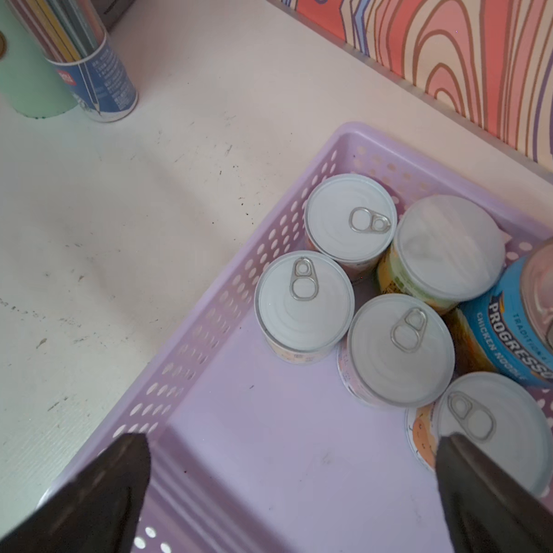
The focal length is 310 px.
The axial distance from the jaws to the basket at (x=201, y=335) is 125 millimetres.
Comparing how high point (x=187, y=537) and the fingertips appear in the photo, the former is lower.
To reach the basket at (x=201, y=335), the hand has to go left.
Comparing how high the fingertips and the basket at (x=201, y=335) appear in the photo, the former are lower.
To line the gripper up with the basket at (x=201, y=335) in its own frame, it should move 75 millimetres left and 52 millimetres down.
